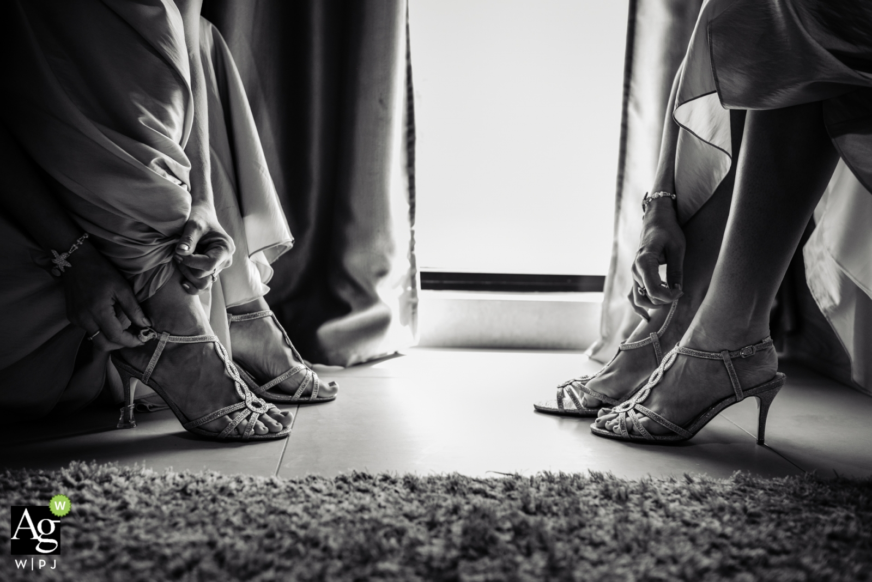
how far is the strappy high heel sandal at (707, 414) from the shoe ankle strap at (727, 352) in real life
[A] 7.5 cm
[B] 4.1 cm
[A] 7.5 cm
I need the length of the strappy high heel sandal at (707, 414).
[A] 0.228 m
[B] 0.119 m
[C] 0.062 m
[A] 0.228 m
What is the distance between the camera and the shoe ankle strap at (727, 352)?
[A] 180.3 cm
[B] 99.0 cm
[B] 99.0 cm
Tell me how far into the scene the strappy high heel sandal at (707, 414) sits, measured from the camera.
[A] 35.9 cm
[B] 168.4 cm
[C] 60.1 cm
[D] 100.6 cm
[D] 100.6 cm
